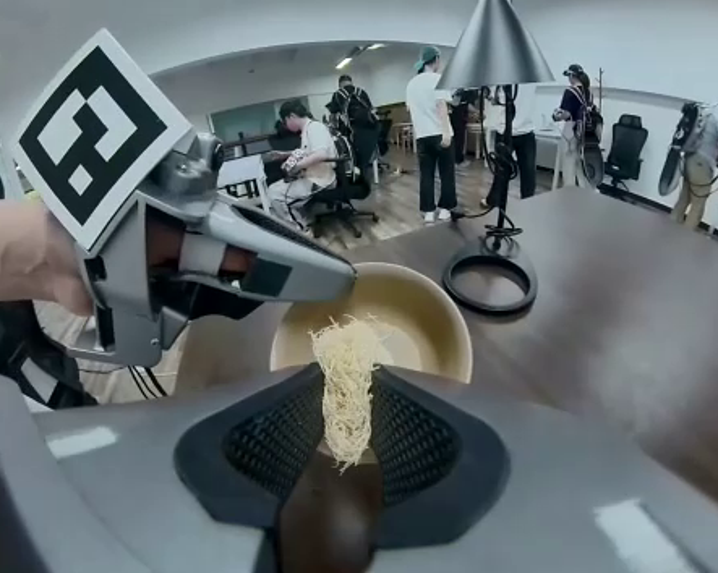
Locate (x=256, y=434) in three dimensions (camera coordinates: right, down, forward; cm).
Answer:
(-3.1, 4.6, 6.8)

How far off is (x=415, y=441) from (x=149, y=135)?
0.456 feet

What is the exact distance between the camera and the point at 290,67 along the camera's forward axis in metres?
3.18

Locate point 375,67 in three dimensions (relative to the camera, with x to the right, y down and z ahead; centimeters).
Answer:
(33.0, -407.4, 348.1)

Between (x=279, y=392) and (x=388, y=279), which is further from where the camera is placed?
(x=388, y=279)

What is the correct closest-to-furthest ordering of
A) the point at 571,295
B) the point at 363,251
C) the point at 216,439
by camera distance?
the point at 216,439 → the point at 571,295 → the point at 363,251

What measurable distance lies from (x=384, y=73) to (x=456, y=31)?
157.0 cm

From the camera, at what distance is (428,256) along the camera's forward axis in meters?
0.44

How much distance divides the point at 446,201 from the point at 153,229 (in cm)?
245.4

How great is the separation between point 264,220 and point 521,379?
28.5 cm

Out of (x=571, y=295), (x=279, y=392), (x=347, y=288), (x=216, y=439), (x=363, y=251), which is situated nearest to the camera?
(x=216, y=439)

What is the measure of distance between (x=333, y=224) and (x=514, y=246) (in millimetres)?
2258

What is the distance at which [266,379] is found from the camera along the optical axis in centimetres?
9.1

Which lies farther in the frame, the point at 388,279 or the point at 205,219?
the point at 388,279

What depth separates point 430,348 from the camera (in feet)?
0.53

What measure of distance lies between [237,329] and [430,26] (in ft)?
14.77

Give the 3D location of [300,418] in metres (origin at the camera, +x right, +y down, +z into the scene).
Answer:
(-0.022, 0.052, 0.091)

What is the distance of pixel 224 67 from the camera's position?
9.217ft

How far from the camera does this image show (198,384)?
270 millimetres

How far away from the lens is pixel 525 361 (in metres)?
0.24

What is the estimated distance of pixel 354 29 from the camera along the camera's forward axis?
2210 mm

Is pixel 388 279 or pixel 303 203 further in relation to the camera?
pixel 303 203

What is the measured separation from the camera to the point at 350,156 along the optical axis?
80.36 inches
